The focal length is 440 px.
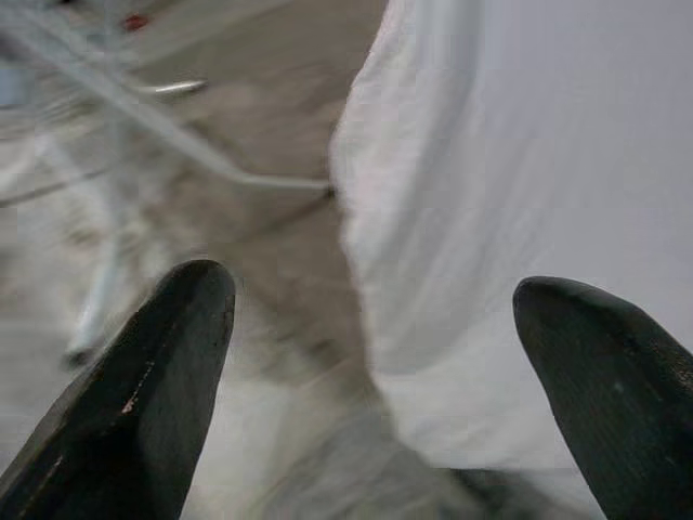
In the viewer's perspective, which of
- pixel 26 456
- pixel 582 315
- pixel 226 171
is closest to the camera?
pixel 26 456

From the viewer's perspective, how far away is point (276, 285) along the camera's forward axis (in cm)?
85.8

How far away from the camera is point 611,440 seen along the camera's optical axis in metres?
0.069

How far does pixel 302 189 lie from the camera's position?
0.913 m

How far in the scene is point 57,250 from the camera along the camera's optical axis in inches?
35.61

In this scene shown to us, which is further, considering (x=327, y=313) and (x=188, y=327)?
(x=327, y=313)

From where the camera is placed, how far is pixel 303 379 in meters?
0.782

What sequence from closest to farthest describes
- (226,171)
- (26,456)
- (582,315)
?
1. (26,456)
2. (582,315)
3. (226,171)

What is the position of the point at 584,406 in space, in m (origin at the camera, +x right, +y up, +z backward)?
(0.040, -0.025, -0.075)

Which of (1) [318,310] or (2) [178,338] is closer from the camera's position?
(2) [178,338]

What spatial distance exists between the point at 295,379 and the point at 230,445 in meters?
0.149

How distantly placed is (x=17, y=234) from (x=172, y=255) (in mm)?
352

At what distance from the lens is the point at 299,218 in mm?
931

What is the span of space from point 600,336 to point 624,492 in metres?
0.023

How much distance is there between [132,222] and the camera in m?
0.939

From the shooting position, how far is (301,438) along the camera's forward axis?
0.732 metres

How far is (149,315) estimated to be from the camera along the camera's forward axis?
0.073m

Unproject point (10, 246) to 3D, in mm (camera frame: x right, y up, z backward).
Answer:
(-714, 29, -916)

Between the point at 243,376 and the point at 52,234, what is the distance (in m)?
0.532

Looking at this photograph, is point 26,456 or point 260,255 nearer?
point 26,456

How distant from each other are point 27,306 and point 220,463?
498 mm

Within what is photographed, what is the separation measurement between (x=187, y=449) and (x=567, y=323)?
70mm

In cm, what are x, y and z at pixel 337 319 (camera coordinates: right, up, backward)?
(-2.5, -11.1, -82.9)
